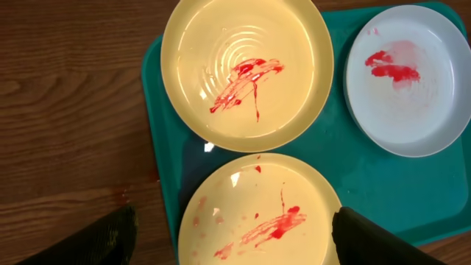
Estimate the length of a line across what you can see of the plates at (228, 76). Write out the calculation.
Real span ≈ 18.4 cm
Opposite edges: (162, 76), (333, 76)
Span in the image = 333 - 162 = 171 px
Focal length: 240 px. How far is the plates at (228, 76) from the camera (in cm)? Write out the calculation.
Depth = focal length · real span / span in the image = 240 · 18.4 / 171 = 25.8 cm
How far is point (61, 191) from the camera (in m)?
0.25
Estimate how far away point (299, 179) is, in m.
0.28
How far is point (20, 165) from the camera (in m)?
0.24
